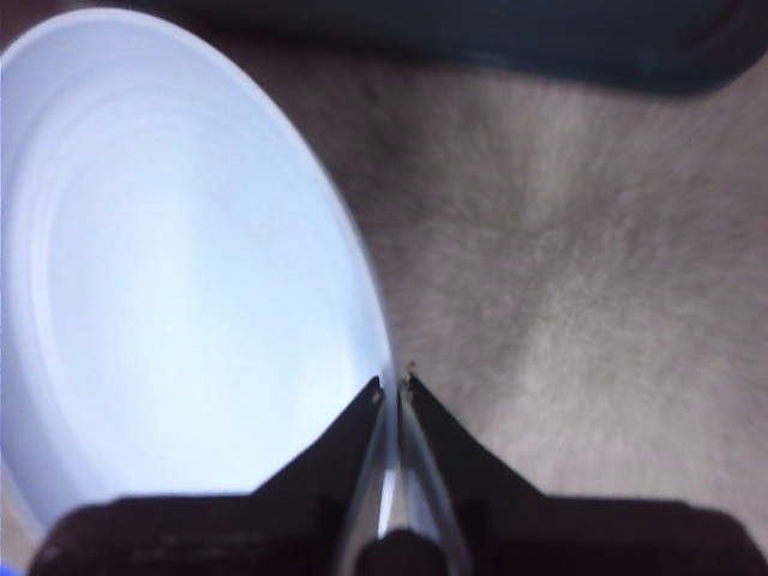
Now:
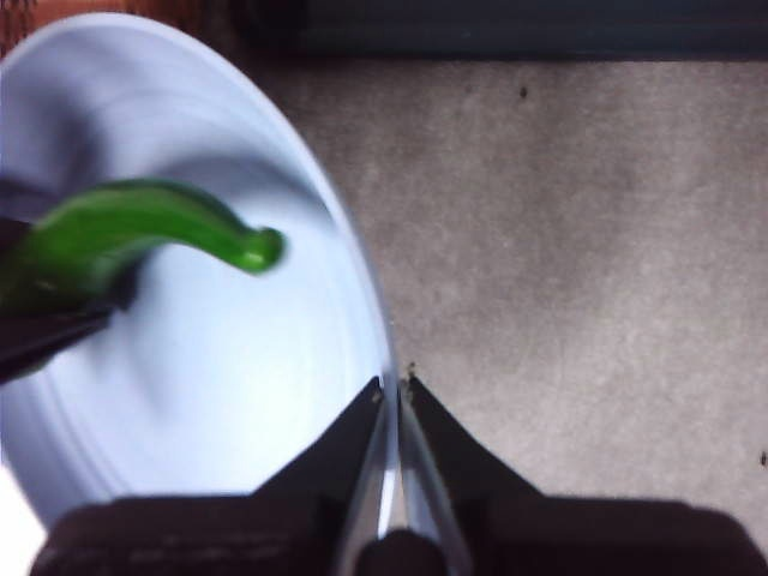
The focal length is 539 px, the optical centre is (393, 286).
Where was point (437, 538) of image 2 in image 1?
on the gripper
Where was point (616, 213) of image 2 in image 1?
[461, 248]
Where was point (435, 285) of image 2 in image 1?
hidden
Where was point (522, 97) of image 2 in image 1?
[371, 102]
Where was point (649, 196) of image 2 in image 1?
[497, 233]
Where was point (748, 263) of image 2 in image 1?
[590, 319]
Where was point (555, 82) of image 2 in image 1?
[407, 89]
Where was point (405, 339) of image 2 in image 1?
hidden
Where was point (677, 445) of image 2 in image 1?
hidden
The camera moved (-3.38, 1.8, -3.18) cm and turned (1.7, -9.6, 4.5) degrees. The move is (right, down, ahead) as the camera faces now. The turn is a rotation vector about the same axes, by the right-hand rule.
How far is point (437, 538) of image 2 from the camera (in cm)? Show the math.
In image 1: it moves with the camera, so can't triangulate
Depth by eye ≈ 8.4 cm
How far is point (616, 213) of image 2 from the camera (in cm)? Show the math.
In image 1: (461, 248)
Lens distortion: small
Corrected for the turn = (461, 248) rotated by (-1.7, 9.6, -4.5) degrees = (553, 254)
Disparity in x = 553 - 616 = -63 px
Pixels from centre = 553 - 393 = 160 px
Depth = (focal length × move right - pixels from centre × move ahead) / disparity = (539 × (-3.38) - 160 × (-3.18)) / (-63) = (-1821.82 - (-508.8)) / (-63) = -1313.02 / (-63) = 20.8 cm
